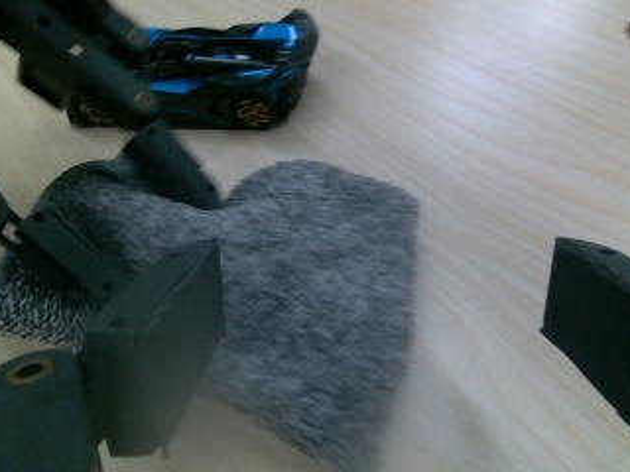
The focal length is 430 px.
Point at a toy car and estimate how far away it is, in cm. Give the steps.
Location: (225, 73)
Edges: (224, 31), (236, 126)
Size in pixels = √((236 - 224)² + (126 - 31)²) = 96 px
True size ≈ 5.3 cm
Depth = focal length × true size / size in pixels = 430 × 5.3 / 96 = 23.7 cm
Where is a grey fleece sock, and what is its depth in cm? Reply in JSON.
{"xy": [314, 225], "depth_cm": 13.5}
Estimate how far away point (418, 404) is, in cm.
14.3
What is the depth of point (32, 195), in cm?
21.2
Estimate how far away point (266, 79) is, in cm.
21.4
